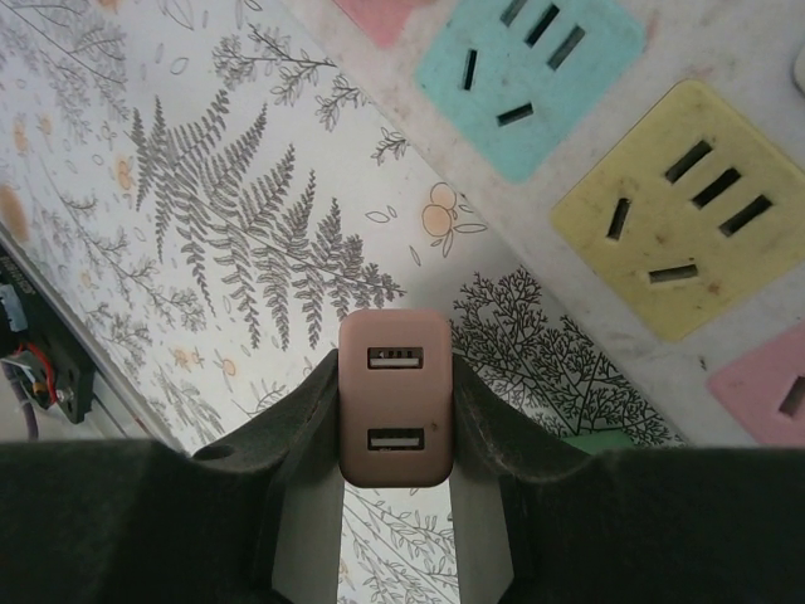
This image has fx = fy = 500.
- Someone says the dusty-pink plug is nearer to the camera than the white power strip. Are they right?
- no
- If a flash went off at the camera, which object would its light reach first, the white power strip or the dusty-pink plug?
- the white power strip
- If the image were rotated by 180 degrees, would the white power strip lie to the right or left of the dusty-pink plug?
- left
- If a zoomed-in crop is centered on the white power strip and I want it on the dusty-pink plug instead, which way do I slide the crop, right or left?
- left
